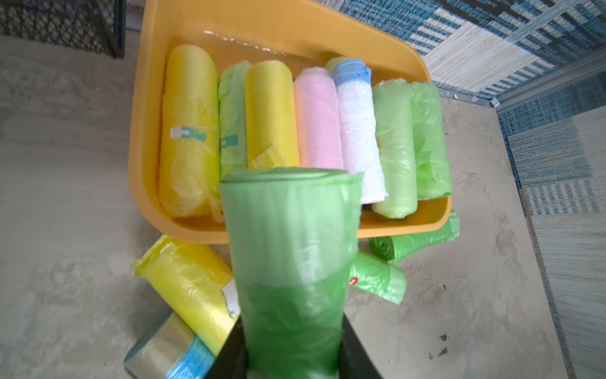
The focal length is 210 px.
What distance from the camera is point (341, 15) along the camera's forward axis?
0.251m

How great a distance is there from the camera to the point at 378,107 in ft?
0.786

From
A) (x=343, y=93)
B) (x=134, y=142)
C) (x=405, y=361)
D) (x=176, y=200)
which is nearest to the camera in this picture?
(x=134, y=142)

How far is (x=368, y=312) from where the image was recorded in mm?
273

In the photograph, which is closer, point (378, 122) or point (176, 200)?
point (176, 200)

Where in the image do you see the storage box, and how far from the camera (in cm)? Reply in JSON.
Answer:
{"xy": [295, 28], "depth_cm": 25.8}

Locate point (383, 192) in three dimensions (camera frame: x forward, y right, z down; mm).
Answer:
(206, 88, 8)

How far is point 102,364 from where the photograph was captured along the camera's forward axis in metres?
0.169

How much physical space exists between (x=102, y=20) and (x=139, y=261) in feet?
0.487

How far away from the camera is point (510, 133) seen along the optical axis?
1.782 feet

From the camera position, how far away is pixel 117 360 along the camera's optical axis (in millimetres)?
173

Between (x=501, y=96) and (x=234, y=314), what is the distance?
0.741 meters

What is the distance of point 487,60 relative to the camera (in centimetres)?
40.4

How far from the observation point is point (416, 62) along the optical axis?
303 millimetres

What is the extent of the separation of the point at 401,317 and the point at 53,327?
36.5 centimetres

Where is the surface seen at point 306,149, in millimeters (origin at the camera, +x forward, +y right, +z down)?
(184, 11, -28)

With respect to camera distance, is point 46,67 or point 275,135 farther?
point 46,67

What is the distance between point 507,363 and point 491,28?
1.728ft
